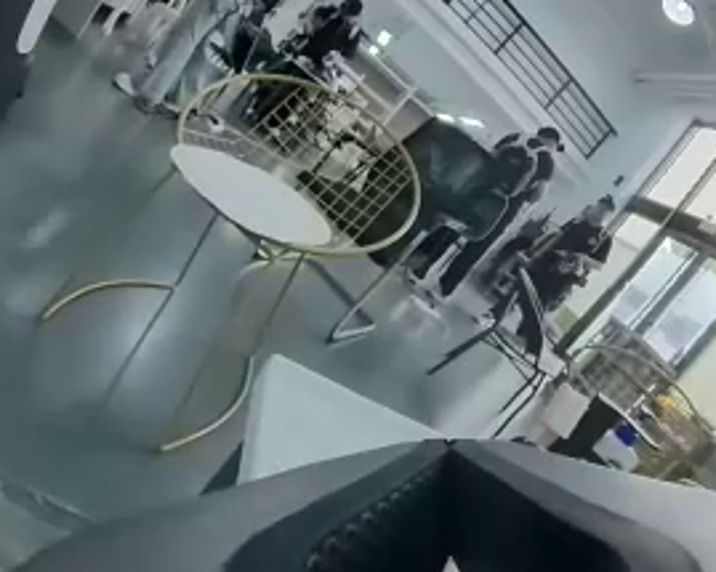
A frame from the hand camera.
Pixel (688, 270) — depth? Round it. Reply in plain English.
The camera depth at pixel (688, 270) is 4.0m.
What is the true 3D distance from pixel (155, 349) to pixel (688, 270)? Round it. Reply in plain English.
distance from pixel (155, 349) to pixel (688, 270) is roughly 5.5m
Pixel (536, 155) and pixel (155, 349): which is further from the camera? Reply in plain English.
Given pixel (536, 155) and pixel (155, 349), the farther one from the lens is pixel (536, 155).
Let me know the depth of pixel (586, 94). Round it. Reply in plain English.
The distance between the lens and pixel (586, 94) is 5.7m.
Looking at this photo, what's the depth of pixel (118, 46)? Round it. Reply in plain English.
The camera depth at pixel (118, 46) is 2.5m.
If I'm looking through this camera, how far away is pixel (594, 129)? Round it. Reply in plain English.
The camera's distance to pixel (594, 129) comes out to 5.9m.
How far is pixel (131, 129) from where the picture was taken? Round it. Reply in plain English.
Seen from the camera, pixel (131, 129) lies at a depth of 1.8m.
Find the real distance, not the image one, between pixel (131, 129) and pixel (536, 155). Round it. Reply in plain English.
The Euclidean distance from pixel (131, 129) to pixel (536, 155) measures 2.7m.
